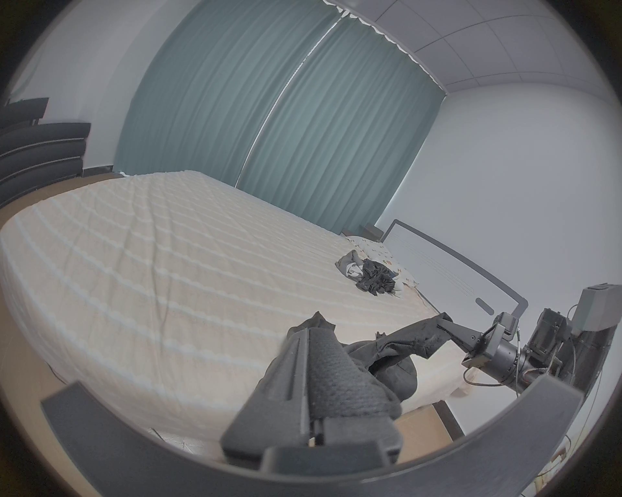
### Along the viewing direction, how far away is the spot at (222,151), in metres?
1.42 m

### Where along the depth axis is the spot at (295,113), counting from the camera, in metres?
1.38 m

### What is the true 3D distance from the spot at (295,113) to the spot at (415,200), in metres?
1.52 m

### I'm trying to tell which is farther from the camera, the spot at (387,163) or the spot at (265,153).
The spot at (387,163)

